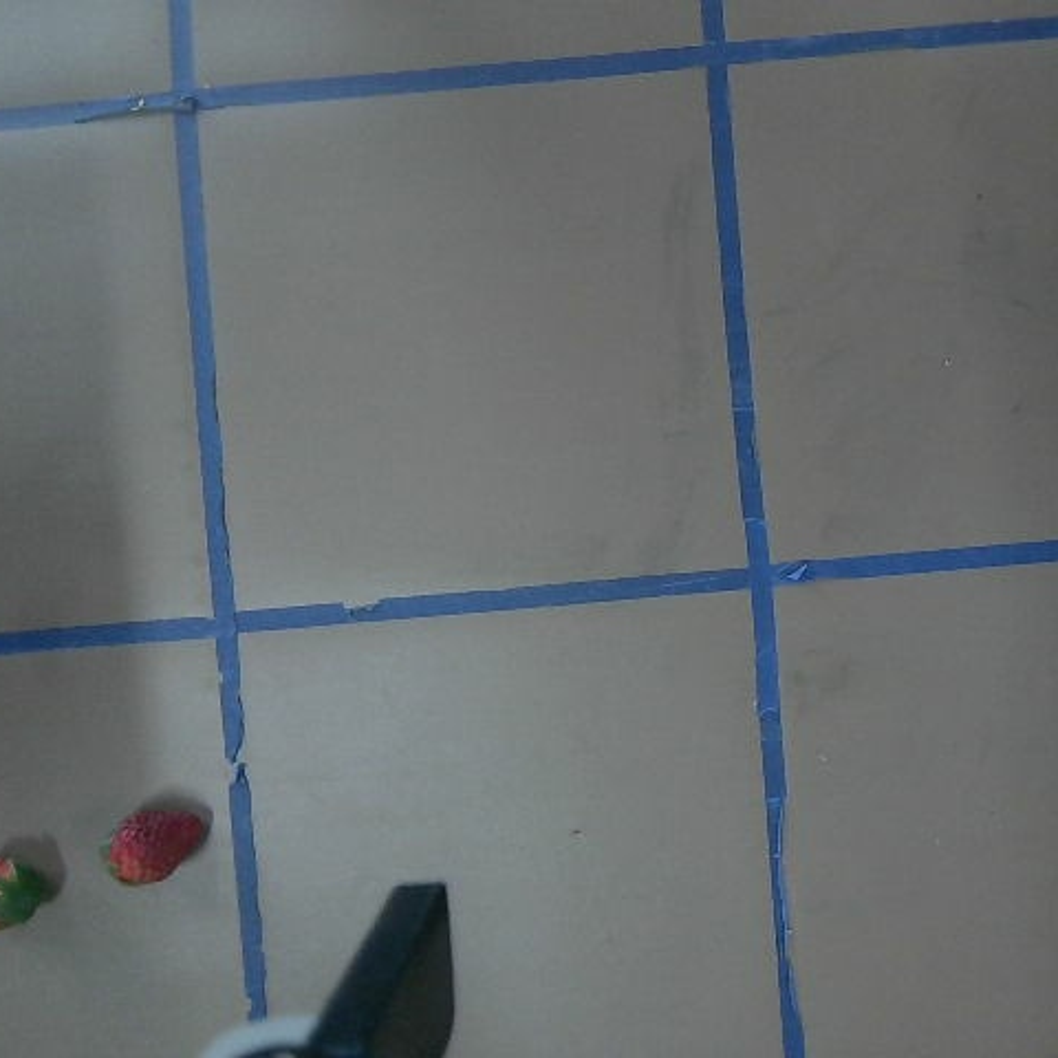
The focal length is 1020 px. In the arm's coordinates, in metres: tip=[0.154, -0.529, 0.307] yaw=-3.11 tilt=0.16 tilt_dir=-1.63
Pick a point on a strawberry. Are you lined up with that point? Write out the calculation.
Strawberry: at (153, 838)
Where the gripper would land: (704, 696)
Error right in the image ≈ -0.239 m
Error up in the image ≈ -0.054 m
Image right, in the arm's axes = (cos(yaw), sin(yaw)) = (cos(-3.11), sin(-3.11)) = (-1.000, -0.032)
Image up, in the arm's axes = (-sin(yaw), cos(yaw)) = (0.032, -1.000)
Move = error right · image right + error up · image up = -0.239 · (-1.000, -0.032) + (-0.054) · (0.032, -1.000) = (0.237, 0.062) m
New position = tip + move = (0.154, -0.529) + (0.237, 0.062) = (0.391, -0.467) m
Distance to move = √(0.237² + 0.062²) = 0.245 m
Lined up (within 0.02 m)? 0.245 ≥ 0.02, so no
